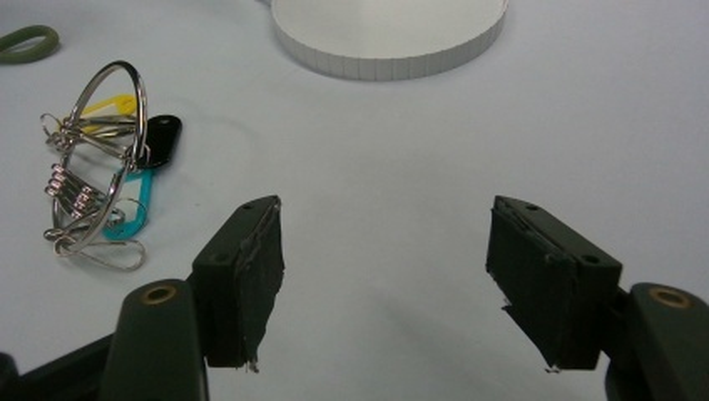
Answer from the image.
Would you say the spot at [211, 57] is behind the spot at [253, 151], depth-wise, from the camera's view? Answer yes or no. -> yes
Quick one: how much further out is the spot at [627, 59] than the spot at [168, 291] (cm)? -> 15.5 cm
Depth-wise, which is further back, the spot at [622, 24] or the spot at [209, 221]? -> the spot at [622, 24]
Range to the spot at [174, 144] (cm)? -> 20.2 cm
